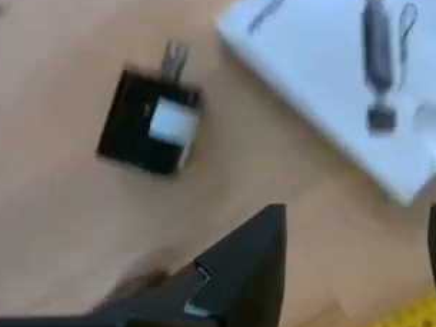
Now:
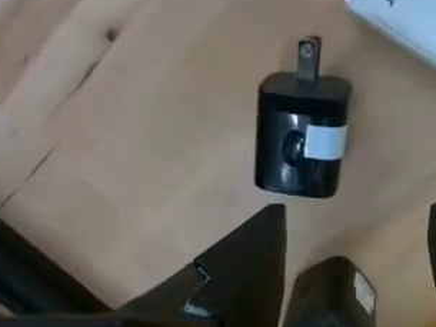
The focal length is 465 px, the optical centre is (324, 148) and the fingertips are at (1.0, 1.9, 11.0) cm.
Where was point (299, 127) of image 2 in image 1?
[153, 105]
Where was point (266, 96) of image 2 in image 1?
[130, 74]
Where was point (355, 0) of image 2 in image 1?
[222, 24]
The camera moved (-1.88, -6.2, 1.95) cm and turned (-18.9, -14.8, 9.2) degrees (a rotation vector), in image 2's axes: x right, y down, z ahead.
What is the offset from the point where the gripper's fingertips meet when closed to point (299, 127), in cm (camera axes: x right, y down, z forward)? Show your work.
Same point in image 1: (153, 105)
Lens distortion: small
Corrected for the turn = (153, 105) rotated by (18.9, 14.8, -9.2) degrees = (255, -33)
Disparity in y = -33 - 127 = -160 px
Pixels from centre = -33 - 148 = -181 px
Depth = (focal length * move down - pixels from centre * move ahead) / disparity = (465 * (-6.2) - (-181) * 1.95) / (-160) = (-2883 - (-352.95)) / (-160) = -2530.05 / (-160) = 15.8 cm
Right of the camera = (x - centre x) * depth / focal length = (299 - 324) * 15.8 / 465 = -0.8 cm
Down from the camera = (y - centre y) * depth / focal length = (127 - 148) * 15.8 / 465 = -0.7 cm
From the fingertips = (right, down, depth) - fingertips = (-0.8, -0.7, 15.8) - (1.0, 1.9, 11.0) = (-1.8, -2.6, 4.8) cm
Between the fingers? no
